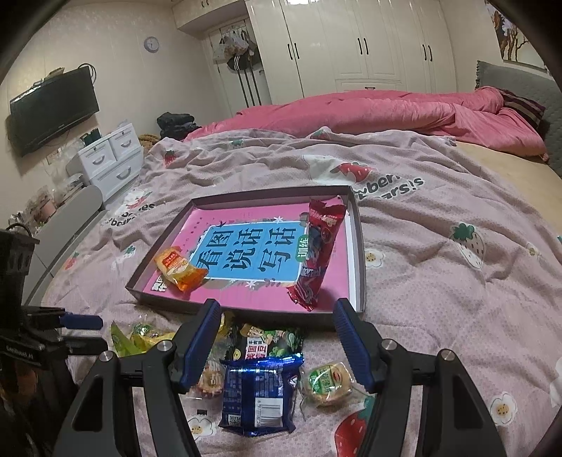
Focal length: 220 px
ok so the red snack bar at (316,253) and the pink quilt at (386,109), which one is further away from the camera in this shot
The pink quilt is farther.
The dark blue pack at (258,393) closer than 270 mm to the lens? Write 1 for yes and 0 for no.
1
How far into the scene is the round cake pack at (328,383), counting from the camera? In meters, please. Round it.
I'd estimate 0.14 m.
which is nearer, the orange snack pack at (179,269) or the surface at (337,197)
Looks like the orange snack pack at (179,269).
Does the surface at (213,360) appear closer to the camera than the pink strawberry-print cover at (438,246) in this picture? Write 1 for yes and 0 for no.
1
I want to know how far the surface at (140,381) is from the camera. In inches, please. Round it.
It's 2 in away.
